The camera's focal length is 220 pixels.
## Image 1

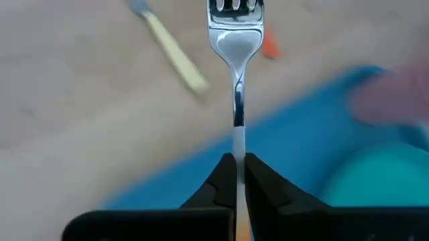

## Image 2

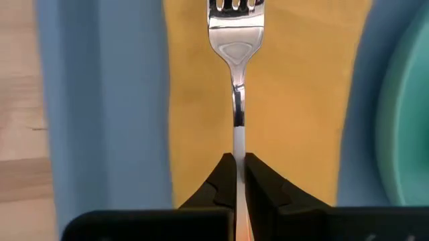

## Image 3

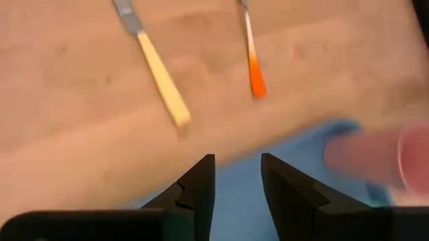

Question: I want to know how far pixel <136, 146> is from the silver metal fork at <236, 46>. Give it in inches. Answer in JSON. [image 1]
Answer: {"result_in": 7.6}

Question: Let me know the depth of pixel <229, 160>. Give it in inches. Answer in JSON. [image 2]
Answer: {"result_in": 3.7}

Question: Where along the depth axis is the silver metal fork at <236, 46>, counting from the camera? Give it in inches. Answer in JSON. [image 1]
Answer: {"result_in": 3.6}

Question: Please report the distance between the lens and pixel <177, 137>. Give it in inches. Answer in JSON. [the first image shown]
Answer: {"result_in": 10.2}

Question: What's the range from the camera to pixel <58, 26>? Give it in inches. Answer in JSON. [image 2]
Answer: {"result_in": 4.5}

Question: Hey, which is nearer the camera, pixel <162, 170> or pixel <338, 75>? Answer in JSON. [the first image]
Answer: {"result": "pixel <162, 170>"}

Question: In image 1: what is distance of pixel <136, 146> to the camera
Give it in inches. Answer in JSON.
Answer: {"result_in": 9.7}

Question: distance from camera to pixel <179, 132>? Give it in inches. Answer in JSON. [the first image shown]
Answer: {"result_in": 10.3}

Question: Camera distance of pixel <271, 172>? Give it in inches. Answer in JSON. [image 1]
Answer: {"result_in": 3.3}

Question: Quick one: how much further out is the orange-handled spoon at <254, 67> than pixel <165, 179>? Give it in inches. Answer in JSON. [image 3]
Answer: {"result_in": 2.3}

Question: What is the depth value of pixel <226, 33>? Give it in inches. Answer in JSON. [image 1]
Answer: {"result_in": 3.5}

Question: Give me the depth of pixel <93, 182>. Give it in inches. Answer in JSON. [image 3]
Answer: {"result_in": 8.7}

